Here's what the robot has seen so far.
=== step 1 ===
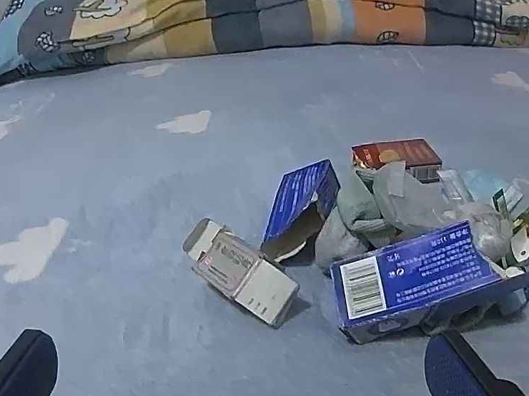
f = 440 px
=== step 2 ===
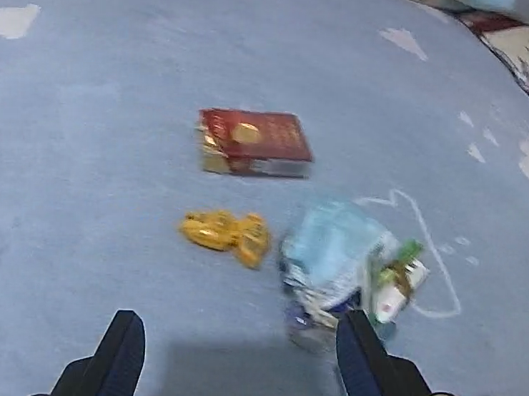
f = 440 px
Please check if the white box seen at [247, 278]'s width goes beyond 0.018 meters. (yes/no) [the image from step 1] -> Yes.
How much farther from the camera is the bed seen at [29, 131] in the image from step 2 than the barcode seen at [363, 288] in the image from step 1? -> 0.04 meters.
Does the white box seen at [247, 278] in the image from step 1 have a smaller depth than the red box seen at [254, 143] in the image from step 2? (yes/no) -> Yes.
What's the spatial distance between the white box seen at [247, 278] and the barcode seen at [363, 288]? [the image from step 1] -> 0.07 meters.
